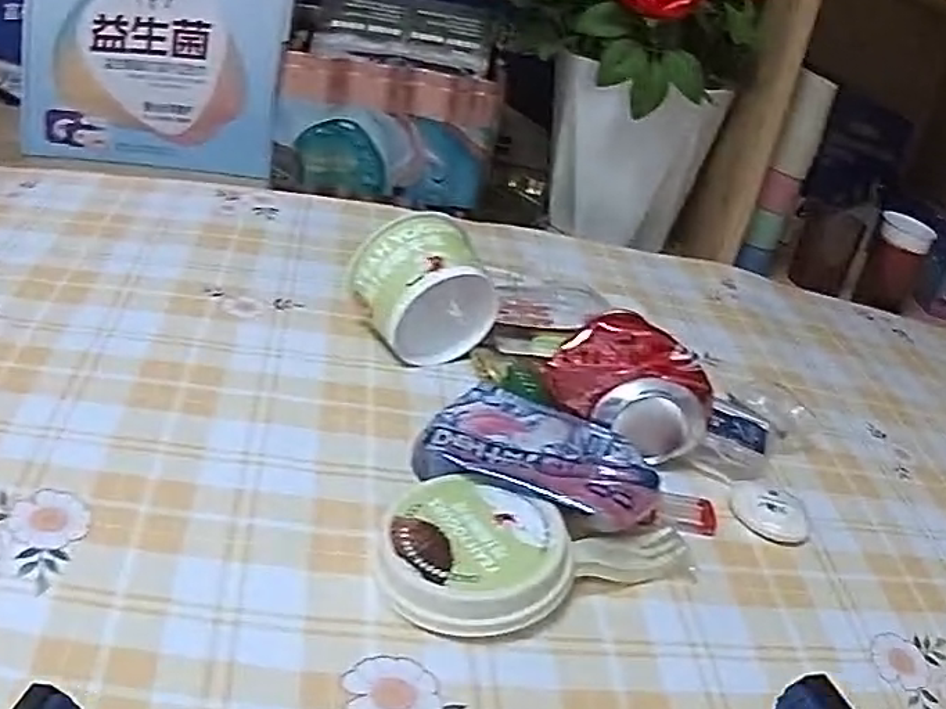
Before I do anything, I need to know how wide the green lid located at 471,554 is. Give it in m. 0.08 m.
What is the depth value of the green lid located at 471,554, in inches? 14 in.
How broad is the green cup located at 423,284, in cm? 7 cm.
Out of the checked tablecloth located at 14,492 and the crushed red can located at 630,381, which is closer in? The checked tablecloth.
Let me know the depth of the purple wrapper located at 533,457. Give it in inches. 17 in.
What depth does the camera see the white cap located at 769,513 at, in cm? 45 cm.
